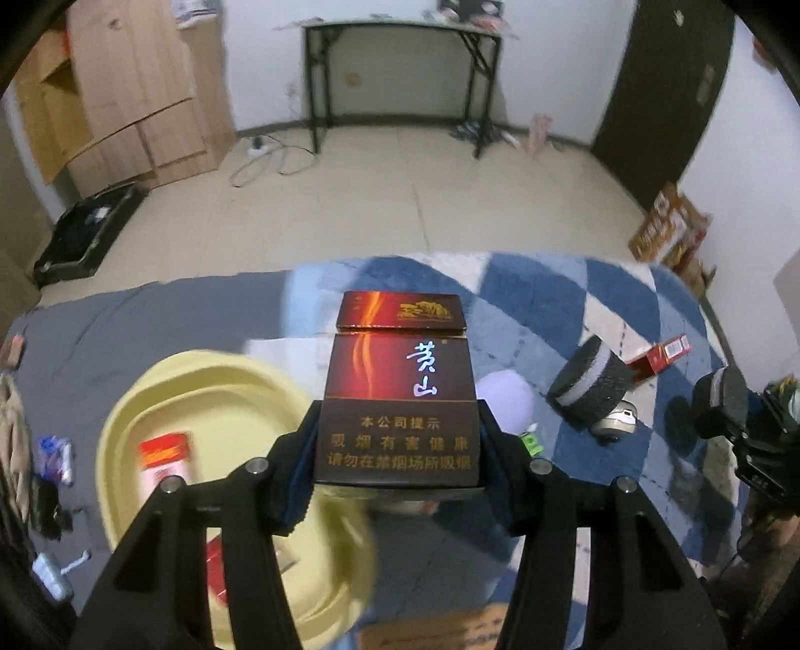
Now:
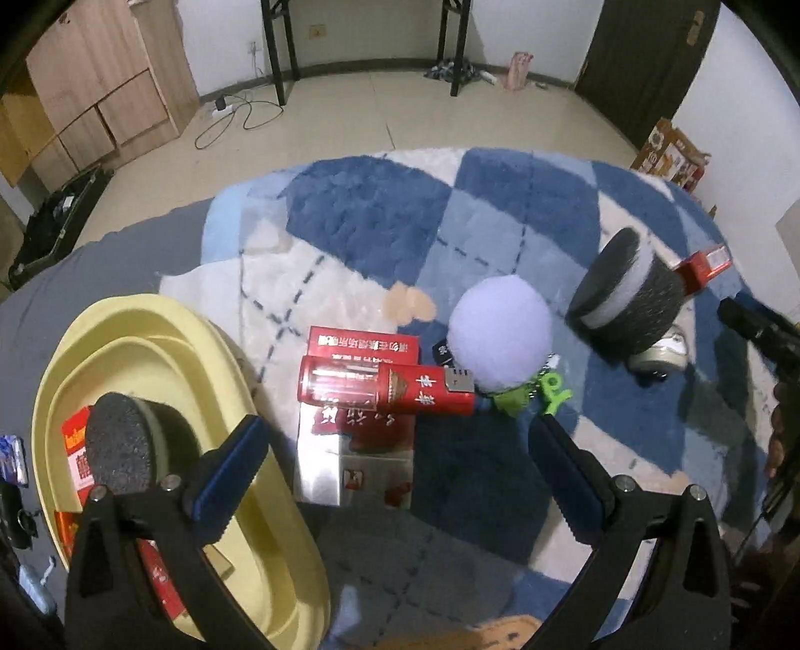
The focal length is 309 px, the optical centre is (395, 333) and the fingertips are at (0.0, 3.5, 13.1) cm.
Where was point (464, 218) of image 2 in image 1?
[482, 322]
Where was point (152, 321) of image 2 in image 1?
[250, 378]
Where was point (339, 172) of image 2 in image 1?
[391, 275]
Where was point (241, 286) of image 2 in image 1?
[317, 360]
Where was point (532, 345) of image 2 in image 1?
[517, 418]
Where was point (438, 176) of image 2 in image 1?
[465, 285]
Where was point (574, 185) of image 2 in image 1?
[568, 289]
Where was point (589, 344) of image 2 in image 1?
[562, 416]
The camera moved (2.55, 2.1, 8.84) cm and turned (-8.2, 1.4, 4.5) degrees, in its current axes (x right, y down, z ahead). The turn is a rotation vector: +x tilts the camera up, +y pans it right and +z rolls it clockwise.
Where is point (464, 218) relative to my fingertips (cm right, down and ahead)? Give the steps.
Match in image 1: (482, 322)
Lens distortion: too large to triangulate
Estimated depth: about 20.4 cm
Right of the camera: about 4.9 cm
Down from the camera: about -8.2 cm
From the fingertips = (right, down, depth) - fingertips = (4.9, -8.2, 20.4) - (0.0, 3.5, 13.1) = (4.9, -11.7, 7.3) cm
Would the fingertips close on that exact spot? no
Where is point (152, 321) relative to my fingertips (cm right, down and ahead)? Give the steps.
Match in image 1: (250, 378)
Lens distortion: too large to triangulate
Estimated depth: about 14.3 cm
Right of the camera: about -14.6 cm
Down from the camera: about -0.7 cm
From the fingertips = (right, down, depth) - fingertips = (-14.6, -0.7, 14.3) - (0.0, 3.5, 13.1) = (-14.6, -4.2, 1.2) cm
Would the fingertips close on that exact spot? no
